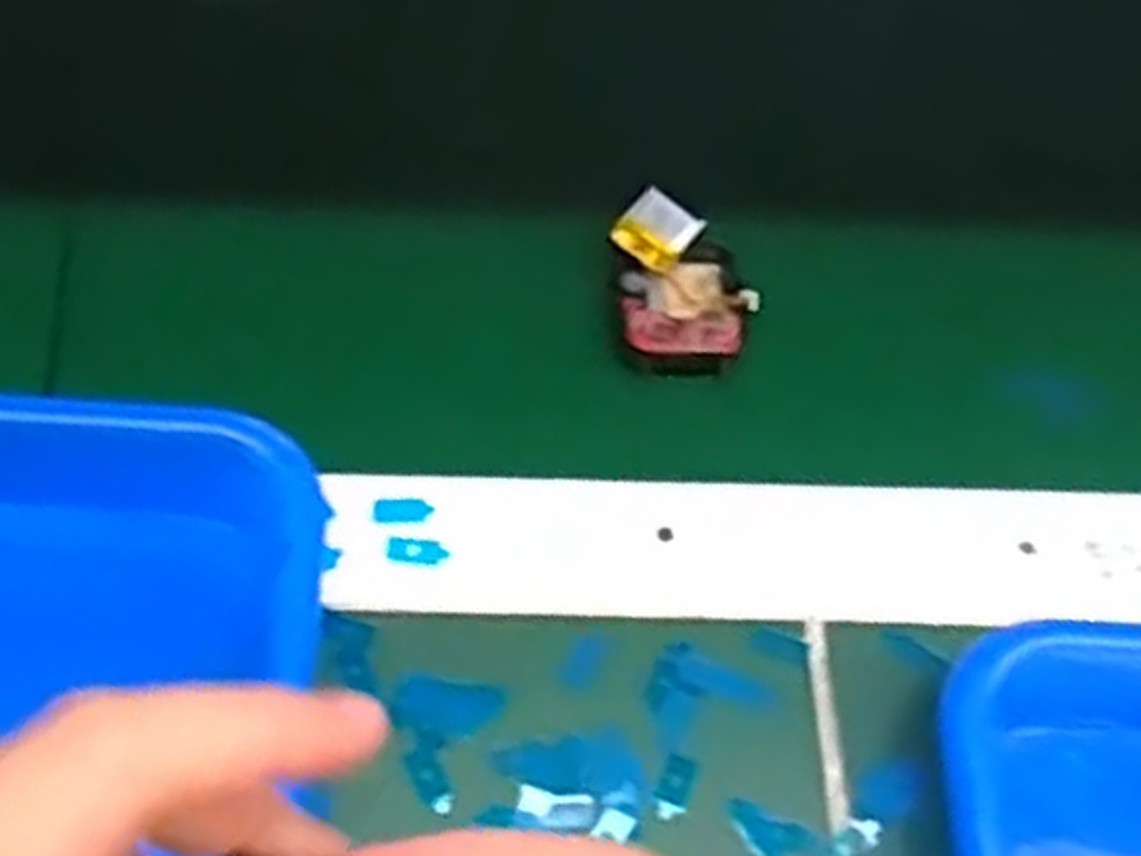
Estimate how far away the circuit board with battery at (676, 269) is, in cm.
42.1
